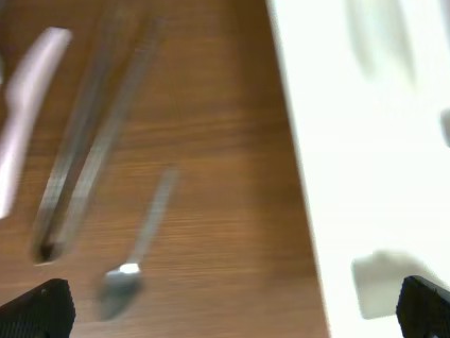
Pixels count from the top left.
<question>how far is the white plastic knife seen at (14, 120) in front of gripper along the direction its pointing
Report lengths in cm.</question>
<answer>Depth-wise, along the approach, the white plastic knife seen at (14, 120) lies in front of the fingers by 21.8 cm.</answer>
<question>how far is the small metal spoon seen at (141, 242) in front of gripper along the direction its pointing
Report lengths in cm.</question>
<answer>Depth-wise, along the approach, the small metal spoon seen at (141, 242) lies in front of the fingers by 15.9 cm.</answer>
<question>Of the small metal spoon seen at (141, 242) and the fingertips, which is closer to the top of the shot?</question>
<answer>The small metal spoon seen at (141, 242) is closer to the top edge than the fingertips.</answer>
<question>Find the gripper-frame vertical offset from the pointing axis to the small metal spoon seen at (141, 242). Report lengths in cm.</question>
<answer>The up/down move of the end effector in its own frame that lines it up with the small metal spoon seen at (141, 242) is 10.4 cm down.</answer>
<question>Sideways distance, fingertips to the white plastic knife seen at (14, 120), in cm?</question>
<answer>The lateral shift required before the jaws line up with the white plastic knife seen at (14, 120) is 19.6 cm to the left.</answer>
